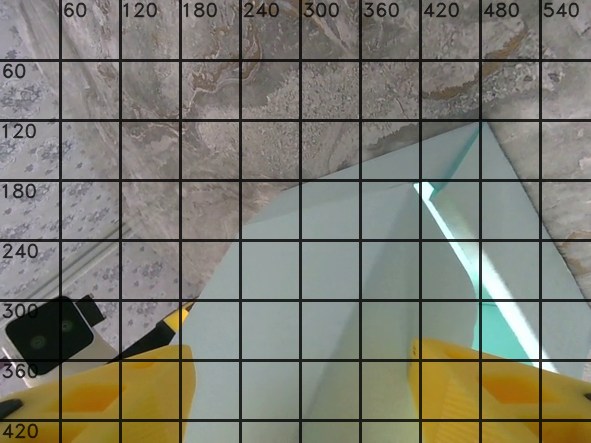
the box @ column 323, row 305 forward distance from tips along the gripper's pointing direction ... 15 mm
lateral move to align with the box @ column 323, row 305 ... right by 7 mm
